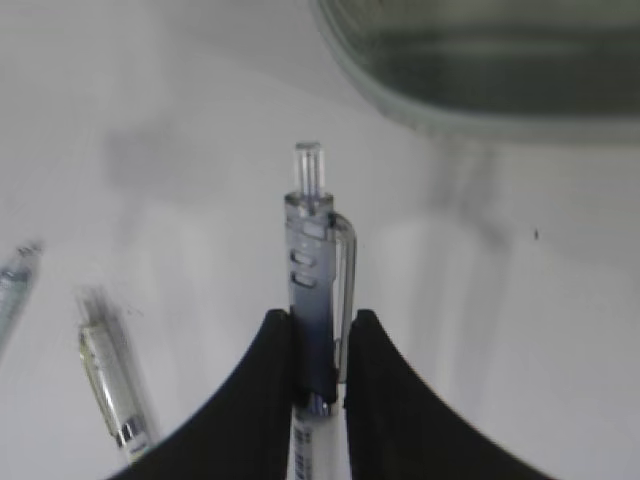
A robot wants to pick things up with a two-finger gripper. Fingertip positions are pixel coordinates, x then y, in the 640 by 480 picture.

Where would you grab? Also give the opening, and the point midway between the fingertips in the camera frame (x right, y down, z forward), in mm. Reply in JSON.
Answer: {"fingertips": [[79, 399], [153, 369]], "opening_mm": 37, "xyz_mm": [-88, 70, 212]}

